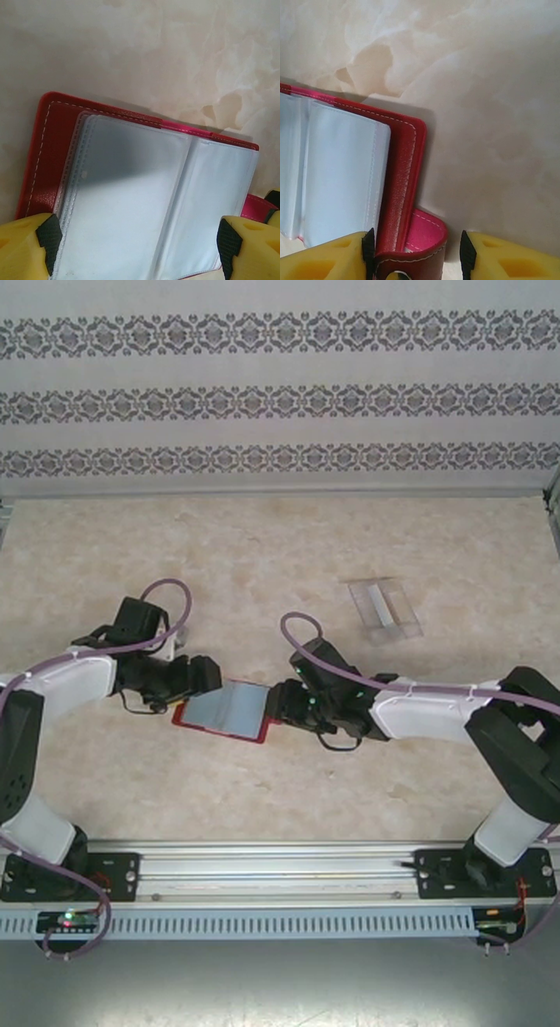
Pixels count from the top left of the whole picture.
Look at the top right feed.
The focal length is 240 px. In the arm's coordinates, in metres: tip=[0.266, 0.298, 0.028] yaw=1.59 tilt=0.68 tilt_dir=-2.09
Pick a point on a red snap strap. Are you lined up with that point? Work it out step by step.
Red snap strap: pixel (404, 272)
Where the gripper would land if it went straight down: (417, 243)
Gap right in the picture ≈ 0.002 m
Gap up in the picture ≈ -0.006 m
Picture right, in the arm's axes = (cos(yaw), sin(yaw)) = (cos(1.59), sin(1.59)) = (-0.019, 1.000)
Picture up, in the arm's axes = (-sin(yaw), cos(yaw)) = (-1.000, -0.019)
Move = gap right * picture right + gap up * picture up = 0.002 * (-0.019, 1.000) + (-0.006) * (-1.000, -0.019) = (0.006, 0.002) m
Goal = tip + move = (0.266, 0.298) + (0.006, 0.002) = (0.272, 0.300) m
Length of the move = sqrt(0.006^2 + 0.002^2) = 0.006 m
Lined up (within 0.02 m)? 0.006 < 0.02, so yes
